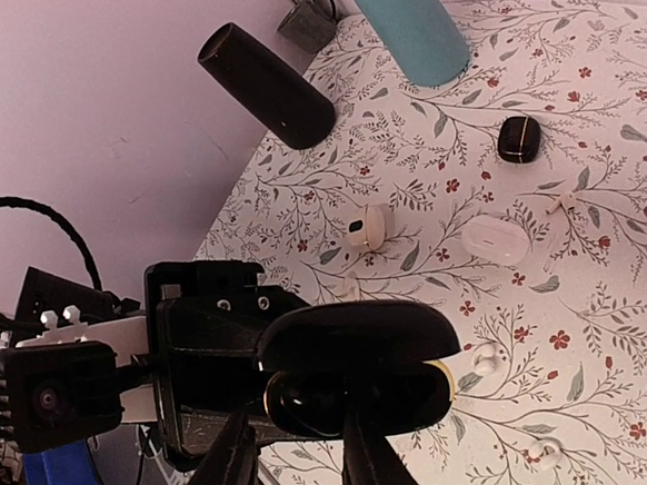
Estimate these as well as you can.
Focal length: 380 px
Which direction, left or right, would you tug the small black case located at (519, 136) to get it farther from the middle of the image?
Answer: right
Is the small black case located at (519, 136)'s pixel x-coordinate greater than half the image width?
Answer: yes
